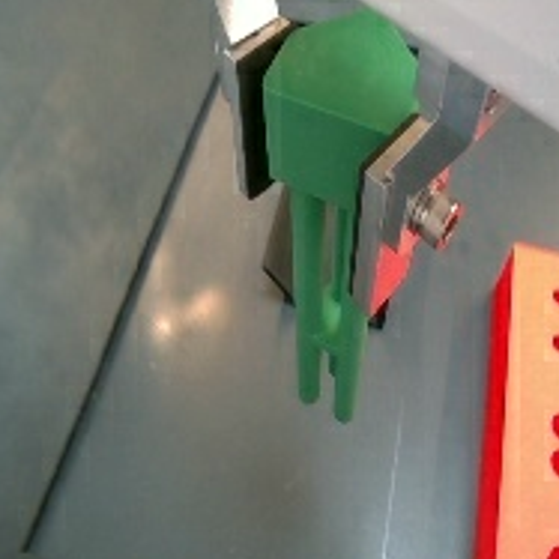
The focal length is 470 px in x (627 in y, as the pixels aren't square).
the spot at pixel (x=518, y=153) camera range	47.7 cm
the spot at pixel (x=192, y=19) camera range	53.3 cm
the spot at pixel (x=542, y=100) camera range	6.5 cm
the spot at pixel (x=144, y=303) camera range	42.3 cm
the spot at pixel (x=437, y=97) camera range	9.8 cm
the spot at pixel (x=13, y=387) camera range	34.5 cm
